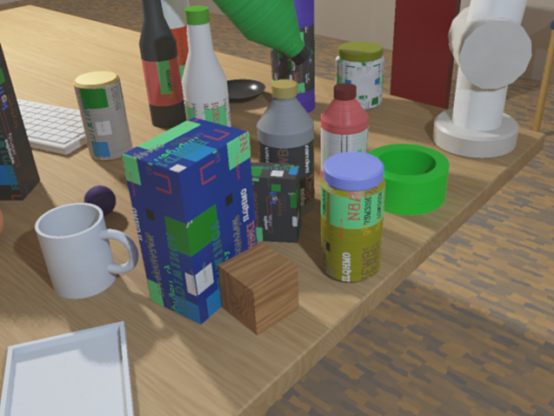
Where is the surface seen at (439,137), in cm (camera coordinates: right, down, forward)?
(24.7, -10.7, 89.0)

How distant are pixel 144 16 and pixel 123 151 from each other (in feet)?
0.708

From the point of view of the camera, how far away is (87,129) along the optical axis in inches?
34.78

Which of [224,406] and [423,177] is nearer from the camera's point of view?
[224,406]

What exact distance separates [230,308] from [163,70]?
501 millimetres

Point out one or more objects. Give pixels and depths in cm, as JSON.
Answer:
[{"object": "jar", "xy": [362, 70], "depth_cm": 99.3}, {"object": "block", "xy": [259, 287], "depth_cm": 54.7}, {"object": "bottle", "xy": [343, 124], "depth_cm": 76.1}]

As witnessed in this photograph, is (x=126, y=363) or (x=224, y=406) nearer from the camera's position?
(x=224, y=406)

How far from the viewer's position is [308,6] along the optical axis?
94.6 cm

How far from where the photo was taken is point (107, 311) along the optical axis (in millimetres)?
613

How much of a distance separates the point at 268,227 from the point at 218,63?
0.239m

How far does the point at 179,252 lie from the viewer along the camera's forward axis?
551 millimetres

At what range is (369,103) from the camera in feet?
3.365

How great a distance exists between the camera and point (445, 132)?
87.3 centimetres

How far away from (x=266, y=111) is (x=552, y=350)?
105.3 cm

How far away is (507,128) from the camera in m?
0.869

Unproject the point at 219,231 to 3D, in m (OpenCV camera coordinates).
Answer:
(-0.055, 0.022, 0.570)

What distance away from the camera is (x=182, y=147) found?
0.539 meters
